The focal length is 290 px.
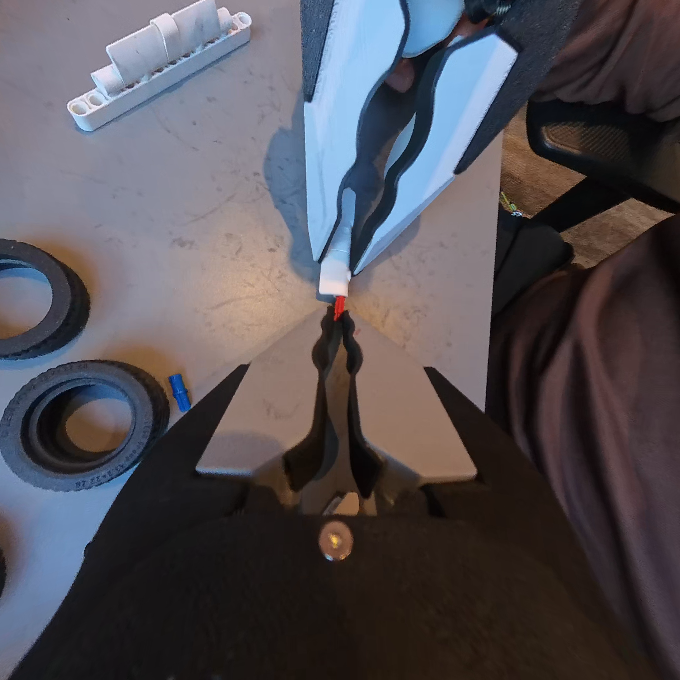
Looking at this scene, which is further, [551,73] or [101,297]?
[551,73]

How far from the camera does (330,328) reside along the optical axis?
0.13m

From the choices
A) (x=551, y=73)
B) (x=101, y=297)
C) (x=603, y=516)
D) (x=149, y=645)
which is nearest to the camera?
(x=149, y=645)

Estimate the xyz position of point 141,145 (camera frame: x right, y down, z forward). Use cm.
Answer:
(-9.2, -9.0, 13.3)

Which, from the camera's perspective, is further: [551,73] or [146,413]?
[551,73]

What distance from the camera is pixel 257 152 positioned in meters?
0.15

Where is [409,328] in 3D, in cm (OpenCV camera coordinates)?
(4.1, -0.7, 17.0)

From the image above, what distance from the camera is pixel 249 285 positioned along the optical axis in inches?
5.59

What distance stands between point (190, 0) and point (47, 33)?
2.73 inches

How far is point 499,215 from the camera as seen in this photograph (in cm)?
32.7

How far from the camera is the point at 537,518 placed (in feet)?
0.19

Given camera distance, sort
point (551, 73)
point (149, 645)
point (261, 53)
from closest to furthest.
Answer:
point (149, 645)
point (261, 53)
point (551, 73)

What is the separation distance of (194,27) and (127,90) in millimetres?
42

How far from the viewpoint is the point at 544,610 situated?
43mm

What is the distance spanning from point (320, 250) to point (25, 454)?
0.430ft

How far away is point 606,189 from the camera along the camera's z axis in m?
0.33

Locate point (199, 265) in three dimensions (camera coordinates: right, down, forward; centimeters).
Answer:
(-6.6, -3.5, 13.5)

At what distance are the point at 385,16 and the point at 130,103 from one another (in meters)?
0.12

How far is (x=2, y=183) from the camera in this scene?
11.4 cm

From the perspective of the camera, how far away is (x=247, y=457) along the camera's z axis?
67 millimetres

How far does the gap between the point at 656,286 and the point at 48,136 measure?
0.37m

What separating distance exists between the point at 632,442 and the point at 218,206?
29.3cm
